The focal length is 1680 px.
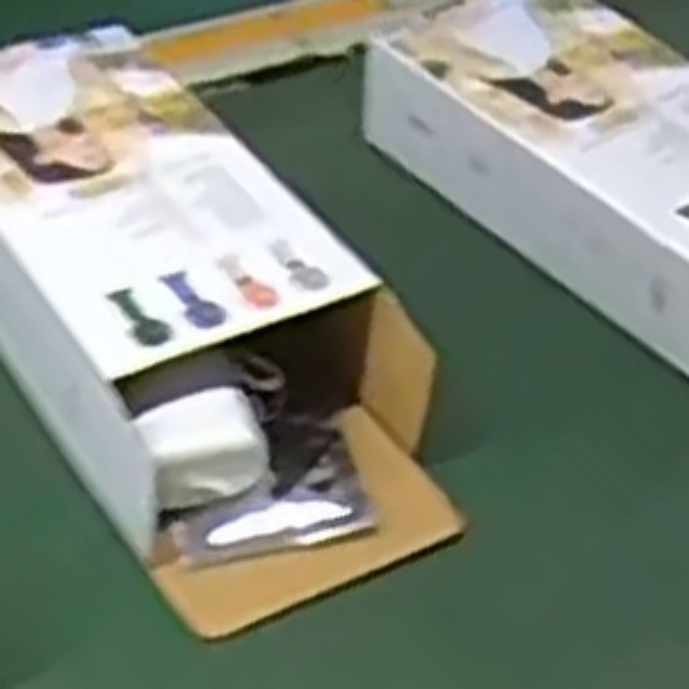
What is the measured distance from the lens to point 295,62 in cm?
73.8

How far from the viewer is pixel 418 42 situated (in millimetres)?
662

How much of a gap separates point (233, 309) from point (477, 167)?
6.10 inches

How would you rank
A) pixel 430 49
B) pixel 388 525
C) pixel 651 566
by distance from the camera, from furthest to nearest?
pixel 651 566
pixel 430 49
pixel 388 525

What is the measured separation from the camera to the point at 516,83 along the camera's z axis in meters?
0.647

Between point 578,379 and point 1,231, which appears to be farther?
point 578,379

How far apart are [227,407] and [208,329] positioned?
26 mm

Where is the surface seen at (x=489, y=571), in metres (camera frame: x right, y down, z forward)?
(0.065, 0.101, 0.749)

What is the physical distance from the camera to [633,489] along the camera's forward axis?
0.724 m

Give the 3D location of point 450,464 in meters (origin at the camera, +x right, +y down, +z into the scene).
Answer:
(0.047, 0.053, 0.744)

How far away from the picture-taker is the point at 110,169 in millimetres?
581

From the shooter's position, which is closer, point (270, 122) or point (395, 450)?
point (395, 450)

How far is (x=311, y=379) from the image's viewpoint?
576 mm

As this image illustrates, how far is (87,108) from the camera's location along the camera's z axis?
61.3cm

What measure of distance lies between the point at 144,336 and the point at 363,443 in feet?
0.282

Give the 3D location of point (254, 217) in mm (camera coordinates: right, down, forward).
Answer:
(-30, -43, 568)

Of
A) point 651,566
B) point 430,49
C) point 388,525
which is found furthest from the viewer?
point 651,566

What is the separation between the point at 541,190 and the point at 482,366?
4.97 inches

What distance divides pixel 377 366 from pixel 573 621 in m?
0.236

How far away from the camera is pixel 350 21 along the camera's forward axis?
2.421ft

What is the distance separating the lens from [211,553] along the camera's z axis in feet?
1.689

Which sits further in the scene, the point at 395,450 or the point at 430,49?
the point at 430,49

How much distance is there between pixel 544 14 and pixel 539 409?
0.554 ft
